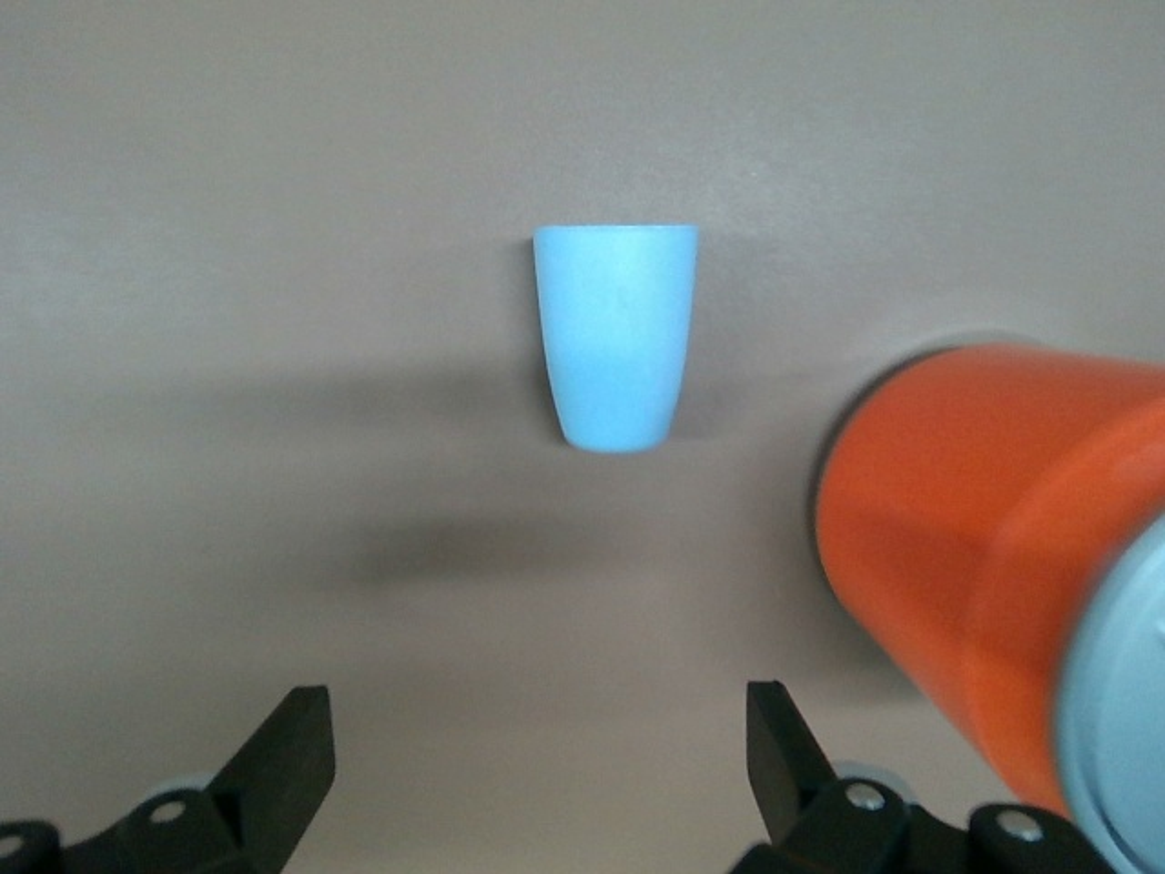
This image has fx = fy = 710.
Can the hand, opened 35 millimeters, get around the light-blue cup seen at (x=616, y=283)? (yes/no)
no

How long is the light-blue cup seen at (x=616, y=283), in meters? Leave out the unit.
0.105

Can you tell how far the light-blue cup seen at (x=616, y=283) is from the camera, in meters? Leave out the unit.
0.305

